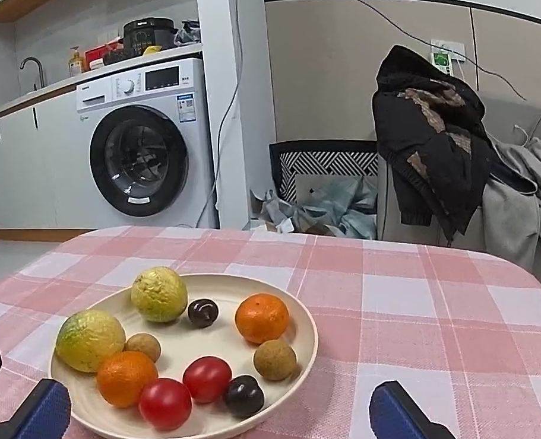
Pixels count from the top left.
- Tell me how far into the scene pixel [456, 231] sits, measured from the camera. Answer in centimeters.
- 96 cm.
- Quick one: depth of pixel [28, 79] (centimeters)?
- 209 cm.
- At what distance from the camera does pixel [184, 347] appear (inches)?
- 10 in.
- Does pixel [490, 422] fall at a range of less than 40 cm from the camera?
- Yep.
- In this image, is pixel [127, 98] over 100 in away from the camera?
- Nope.
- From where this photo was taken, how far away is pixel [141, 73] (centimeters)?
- 131 cm.
